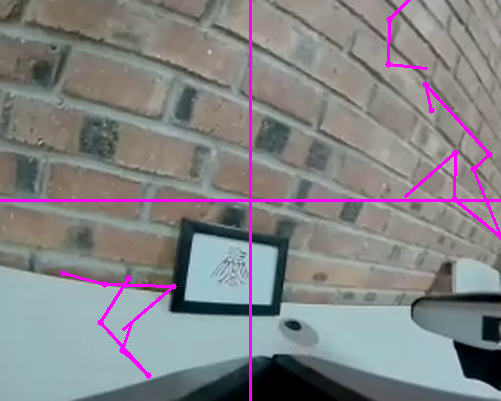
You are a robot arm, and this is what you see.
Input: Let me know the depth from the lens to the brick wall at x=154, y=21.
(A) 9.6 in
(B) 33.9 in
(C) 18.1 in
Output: (A) 9.6 in
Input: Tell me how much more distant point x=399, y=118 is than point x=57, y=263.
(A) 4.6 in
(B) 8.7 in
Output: (A) 4.6 in
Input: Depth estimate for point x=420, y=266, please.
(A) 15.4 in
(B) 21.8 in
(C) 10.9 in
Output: (B) 21.8 in
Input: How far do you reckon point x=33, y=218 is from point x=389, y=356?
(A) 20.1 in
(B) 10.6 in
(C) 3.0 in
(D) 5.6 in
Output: (A) 20.1 in
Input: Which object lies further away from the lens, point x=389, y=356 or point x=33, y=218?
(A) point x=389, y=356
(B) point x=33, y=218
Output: (A) point x=389, y=356
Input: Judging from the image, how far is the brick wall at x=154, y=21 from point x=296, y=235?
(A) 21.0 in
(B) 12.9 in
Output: (B) 12.9 in
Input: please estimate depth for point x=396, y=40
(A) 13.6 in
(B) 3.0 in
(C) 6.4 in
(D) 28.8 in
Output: (A) 13.6 in
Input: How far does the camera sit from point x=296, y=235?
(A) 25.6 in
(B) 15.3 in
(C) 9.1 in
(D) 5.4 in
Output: (B) 15.3 in
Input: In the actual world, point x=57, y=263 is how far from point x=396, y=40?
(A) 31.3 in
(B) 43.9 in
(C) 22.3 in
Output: (C) 22.3 in
